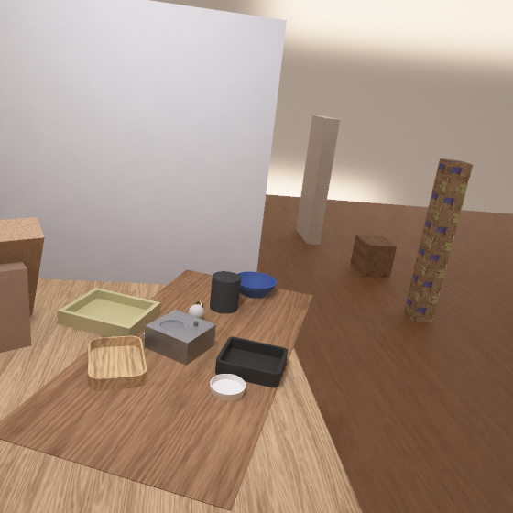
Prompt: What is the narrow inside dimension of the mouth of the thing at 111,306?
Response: 10 cm

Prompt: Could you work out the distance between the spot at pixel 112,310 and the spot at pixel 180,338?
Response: 21 cm

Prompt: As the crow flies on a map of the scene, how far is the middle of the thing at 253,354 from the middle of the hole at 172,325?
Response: 15 cm

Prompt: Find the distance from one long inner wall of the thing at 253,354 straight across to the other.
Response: 7 cm

